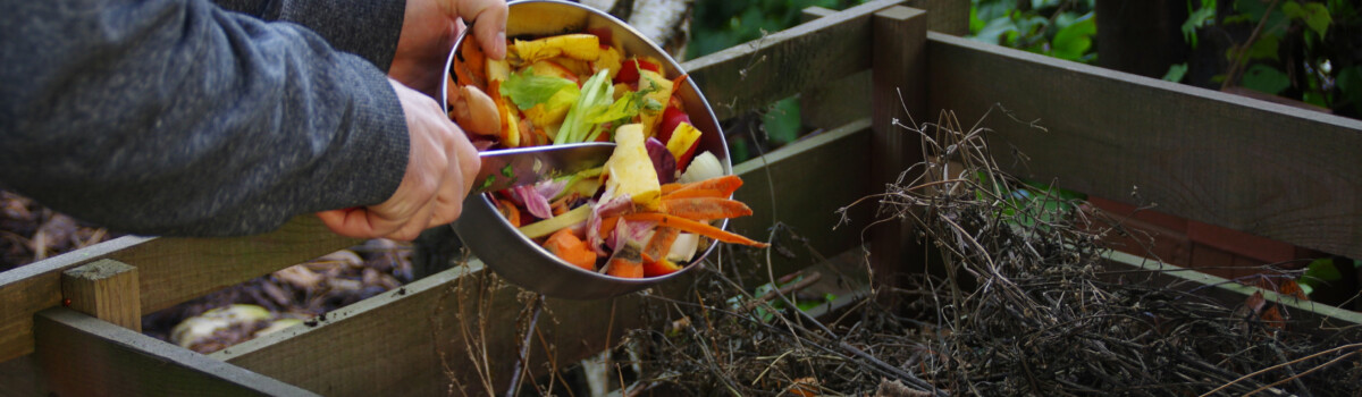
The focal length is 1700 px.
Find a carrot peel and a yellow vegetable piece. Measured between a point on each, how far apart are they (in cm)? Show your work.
Carrot peel: at (694, 227), depth ≈ 109.7 cm
Yellow vegetable piece: at (560, 48), depth ≈ 115.8 cm
Gap across the image ≈ 15.1 cm
Depth gap = 115.8 − 109.7 = 6.1 cm
Straight-line distance = √(gap across the image² + depth gap²) = √(15.1² + 6.1²) = 16.3 cm
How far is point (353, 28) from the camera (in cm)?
111.6
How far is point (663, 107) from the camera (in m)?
1.160
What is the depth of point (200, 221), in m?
0.841
